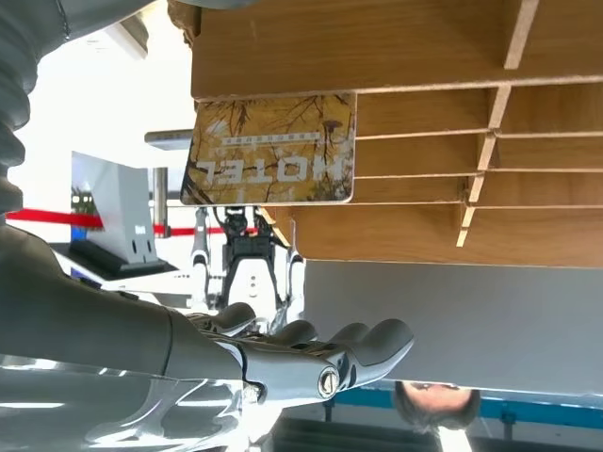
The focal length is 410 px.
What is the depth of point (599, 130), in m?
0.135
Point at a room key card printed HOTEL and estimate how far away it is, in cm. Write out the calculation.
Pixel: (272, 145)
Edges: (189, 152), (353, 148)
Size in the image = √((353 − 189)² + (152 − 148)²) = 164 px
Real size ≈ 5.7 cm
Depth = focal length × real size ÷ size in the image = 410 × 5.7 ÷ 164 = 14.2 cm
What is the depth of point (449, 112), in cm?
14.7
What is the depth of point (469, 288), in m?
0.347
